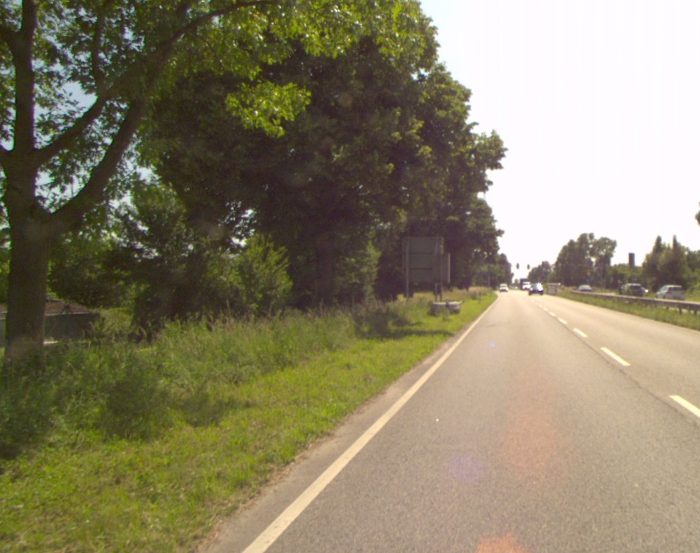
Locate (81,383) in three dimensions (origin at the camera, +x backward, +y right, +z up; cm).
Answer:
(-788, -290, -124)

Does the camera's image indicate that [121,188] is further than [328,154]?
No

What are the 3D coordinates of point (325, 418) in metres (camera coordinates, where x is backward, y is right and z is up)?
(-7.56, -0.20, -1.74)

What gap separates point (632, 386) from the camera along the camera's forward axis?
8.41 meters

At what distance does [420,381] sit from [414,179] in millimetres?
10476

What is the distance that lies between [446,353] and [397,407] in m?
6.14

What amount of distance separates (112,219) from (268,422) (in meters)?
4.78

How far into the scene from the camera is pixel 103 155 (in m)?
10.4

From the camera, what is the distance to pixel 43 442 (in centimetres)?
657

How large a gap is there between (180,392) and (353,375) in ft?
11.2

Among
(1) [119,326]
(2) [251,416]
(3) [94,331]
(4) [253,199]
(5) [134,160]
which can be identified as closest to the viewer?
(2) [251,416]

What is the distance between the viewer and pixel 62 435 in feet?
21.8

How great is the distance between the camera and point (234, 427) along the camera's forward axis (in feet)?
24.1

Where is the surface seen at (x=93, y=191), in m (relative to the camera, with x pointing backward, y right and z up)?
(-10.37, -3.63, 1.28)

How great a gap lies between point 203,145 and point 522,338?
34.8ft

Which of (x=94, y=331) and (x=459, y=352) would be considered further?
(x=94, y=331)

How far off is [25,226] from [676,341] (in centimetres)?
1387

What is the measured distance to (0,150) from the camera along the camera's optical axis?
33.8 feet

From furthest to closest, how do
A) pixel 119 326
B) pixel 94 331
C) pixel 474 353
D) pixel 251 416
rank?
pixel 94 331 → pixel 119 326 → pixel 474 353 → pixel 251 416

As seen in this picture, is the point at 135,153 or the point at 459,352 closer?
the point at 135,153

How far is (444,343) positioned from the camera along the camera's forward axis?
632 inches

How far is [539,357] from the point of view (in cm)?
1249

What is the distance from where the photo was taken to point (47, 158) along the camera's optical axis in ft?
33.4
